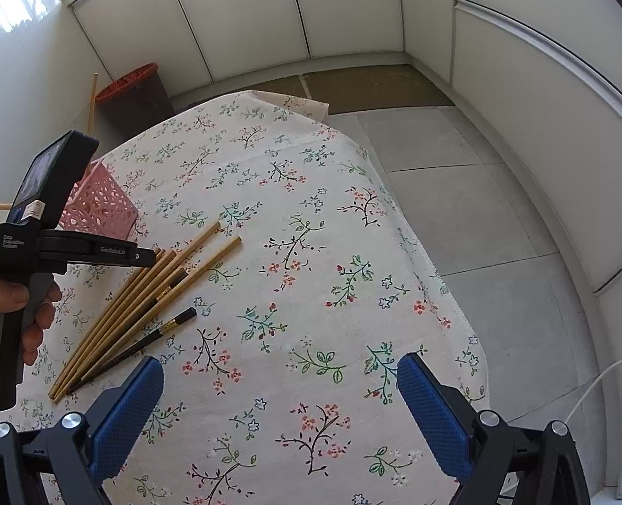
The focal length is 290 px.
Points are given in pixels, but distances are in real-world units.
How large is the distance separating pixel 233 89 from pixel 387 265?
115.9 centimetres

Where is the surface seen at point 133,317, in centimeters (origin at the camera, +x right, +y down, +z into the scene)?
(-18.0, 6.4, 25.2)

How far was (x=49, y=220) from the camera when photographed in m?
0.135

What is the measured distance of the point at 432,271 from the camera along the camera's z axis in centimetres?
27.6

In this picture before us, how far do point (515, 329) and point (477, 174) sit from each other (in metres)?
0.409

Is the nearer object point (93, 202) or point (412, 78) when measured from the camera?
point (93, 202)

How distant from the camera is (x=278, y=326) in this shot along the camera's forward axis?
0.768 ft

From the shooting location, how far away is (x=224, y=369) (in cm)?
21.8

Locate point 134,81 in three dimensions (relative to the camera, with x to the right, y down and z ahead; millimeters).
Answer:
(-546, -577, 693)

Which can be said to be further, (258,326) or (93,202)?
(93,202)

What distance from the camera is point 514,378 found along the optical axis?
38.9 cm

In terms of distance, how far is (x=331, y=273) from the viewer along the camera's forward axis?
0.254m

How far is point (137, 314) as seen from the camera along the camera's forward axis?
0.254 meters

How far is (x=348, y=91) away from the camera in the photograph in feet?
3.091

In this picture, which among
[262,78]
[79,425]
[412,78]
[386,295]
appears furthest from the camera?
[262,78]

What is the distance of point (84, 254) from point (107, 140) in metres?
1.019

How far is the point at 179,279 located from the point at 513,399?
0.552 metres

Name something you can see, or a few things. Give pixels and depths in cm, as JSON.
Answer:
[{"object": "dark chopsticks", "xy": [145, 339], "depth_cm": 23.6}]
